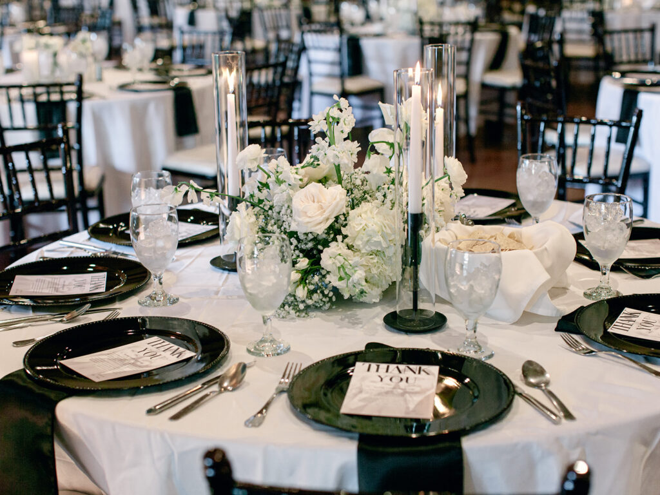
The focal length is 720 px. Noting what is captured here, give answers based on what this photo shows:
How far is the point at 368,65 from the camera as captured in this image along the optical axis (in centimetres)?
603

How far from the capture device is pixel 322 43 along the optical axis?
5832 millimetres

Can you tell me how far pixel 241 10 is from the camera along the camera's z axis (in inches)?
317

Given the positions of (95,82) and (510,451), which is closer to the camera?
(510,451)

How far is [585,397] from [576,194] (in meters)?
4.10

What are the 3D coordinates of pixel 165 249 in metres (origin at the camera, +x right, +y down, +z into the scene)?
(-0.31, 0.00, 1.35)

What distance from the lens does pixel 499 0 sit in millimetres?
10375

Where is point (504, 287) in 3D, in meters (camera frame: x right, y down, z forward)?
(0.30, 0.07, 1.24)

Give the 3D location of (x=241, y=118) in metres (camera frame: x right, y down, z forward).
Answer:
(-0.20, -0.29, 1.61)

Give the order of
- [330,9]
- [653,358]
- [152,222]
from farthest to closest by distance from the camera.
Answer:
[330,9] > [152,222] > [653,358]

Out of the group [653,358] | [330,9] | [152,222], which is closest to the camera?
[653,358]

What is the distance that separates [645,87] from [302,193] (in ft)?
9.79

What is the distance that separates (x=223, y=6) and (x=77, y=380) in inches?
368

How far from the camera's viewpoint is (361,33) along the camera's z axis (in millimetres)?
6414

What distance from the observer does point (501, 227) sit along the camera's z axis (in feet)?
4.81

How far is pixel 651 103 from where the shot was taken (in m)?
3.41

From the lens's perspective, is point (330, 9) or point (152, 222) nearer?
point (152, 222)

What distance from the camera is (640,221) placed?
181 cm

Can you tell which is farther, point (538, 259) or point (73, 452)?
point (538, 259)

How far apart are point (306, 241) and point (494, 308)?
1.16ft

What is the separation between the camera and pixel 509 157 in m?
5.82

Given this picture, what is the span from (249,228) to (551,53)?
11.4ft

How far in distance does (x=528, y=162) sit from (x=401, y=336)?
2.24 feet
